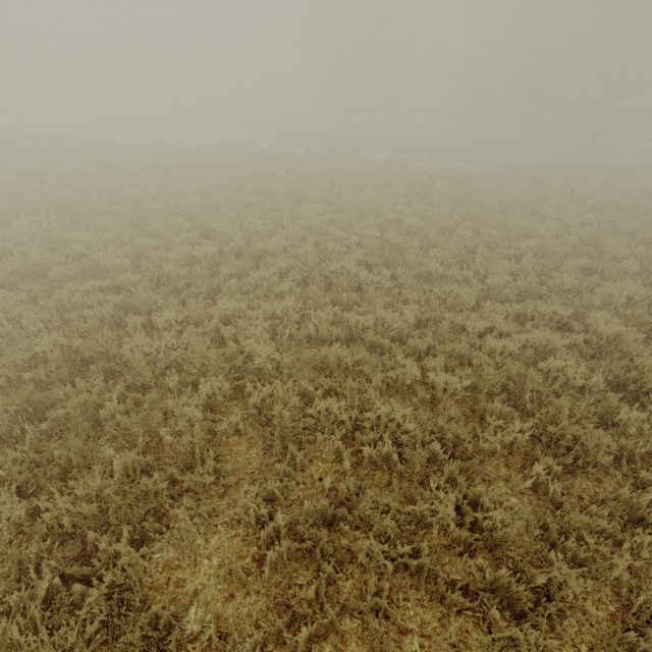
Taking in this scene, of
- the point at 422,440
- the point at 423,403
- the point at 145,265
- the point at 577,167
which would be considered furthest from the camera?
the point at 577,167

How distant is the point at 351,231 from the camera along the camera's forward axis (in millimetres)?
10398

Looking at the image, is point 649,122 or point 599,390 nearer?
point 599,390

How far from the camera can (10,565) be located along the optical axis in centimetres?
295

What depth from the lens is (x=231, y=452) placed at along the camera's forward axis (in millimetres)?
4176

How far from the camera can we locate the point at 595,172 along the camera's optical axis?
21.5 m

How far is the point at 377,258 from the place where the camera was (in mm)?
8352

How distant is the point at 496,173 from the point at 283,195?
45.7ft

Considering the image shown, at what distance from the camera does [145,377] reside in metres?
4.88

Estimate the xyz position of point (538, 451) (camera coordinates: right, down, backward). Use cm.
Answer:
(265, 157, -407)

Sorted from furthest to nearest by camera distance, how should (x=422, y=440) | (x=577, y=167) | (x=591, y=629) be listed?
1. (x=577, y=167)
2. (x=422, y=440)
3. (x=591, y=629)

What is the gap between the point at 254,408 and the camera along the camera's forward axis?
4.53m

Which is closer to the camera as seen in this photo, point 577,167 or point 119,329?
point 119,329

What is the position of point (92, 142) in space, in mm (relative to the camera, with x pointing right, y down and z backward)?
(-16036, -12612, -22359)

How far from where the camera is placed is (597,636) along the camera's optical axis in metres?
2.85

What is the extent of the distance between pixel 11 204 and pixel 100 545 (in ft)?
44.8

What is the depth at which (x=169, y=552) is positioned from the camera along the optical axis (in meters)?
3.25

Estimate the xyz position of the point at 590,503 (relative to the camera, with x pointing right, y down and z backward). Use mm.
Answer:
(3095, 2081, -3816)

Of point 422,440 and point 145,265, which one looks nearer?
point 422,440

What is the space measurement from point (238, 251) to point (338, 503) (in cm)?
697

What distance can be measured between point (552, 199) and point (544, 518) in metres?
15.1

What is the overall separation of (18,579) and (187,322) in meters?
3.89
